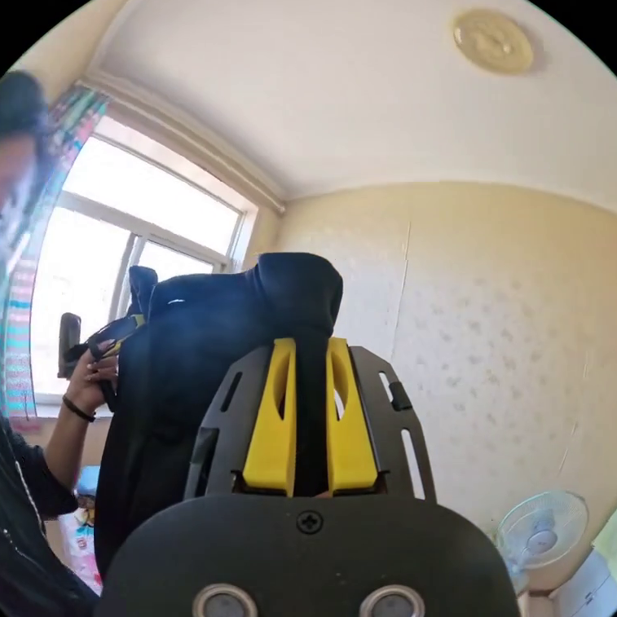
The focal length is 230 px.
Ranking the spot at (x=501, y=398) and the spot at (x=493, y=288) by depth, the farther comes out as the spot at (x=493, y=288).
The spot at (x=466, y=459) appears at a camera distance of 34.8 inches.
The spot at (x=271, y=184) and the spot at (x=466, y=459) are 102.5 inches apart.
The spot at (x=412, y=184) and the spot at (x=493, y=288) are 38.6 inches apart.
